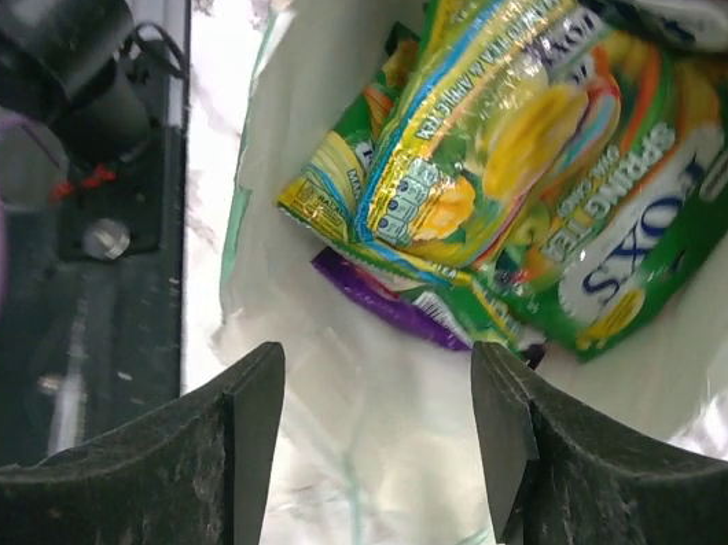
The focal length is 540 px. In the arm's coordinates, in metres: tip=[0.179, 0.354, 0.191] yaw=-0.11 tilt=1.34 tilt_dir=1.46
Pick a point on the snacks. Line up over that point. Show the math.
Snacks: pixel (510, 159)
Going straight down, the gripper lands at: (384, 455)
Gap right in the image: about 0.051 m
Gap up in the image: about 0.087 m
Image right, in the arm's axes = (cos(yaw), sin(yaw)) = (cos(-0.11), sin(-0.11)) = (0.994, -0.110)
Image up, in the arm's axes = (-sin(yaw), cos(yaw)) = (0.110, 0.994)
Move = gap right * image right + gap up * image up = 0.051 * (0.994, -0.110) + 0.087 * (0.110, 0.994) = (0.060, 0.081) m
Goal = tip + move = (0.179, 0.354) + (0.060, 0.081) = (0.239, 0.435) m
Distance to move = sqrt(0.060^2 + 0.081^2) = 0.101 m
Lined up already (within 0.02 m)? 0.101 >= 0.02, so no
